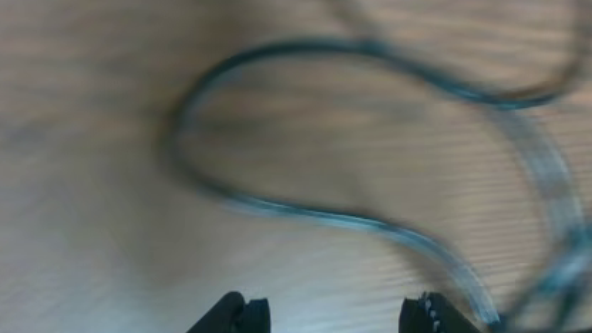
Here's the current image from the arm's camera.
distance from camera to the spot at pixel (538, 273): 9in
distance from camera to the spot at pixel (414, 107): 9in
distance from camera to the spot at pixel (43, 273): 7in
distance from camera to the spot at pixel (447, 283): 8in
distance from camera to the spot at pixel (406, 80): 9in
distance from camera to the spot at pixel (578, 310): 9in
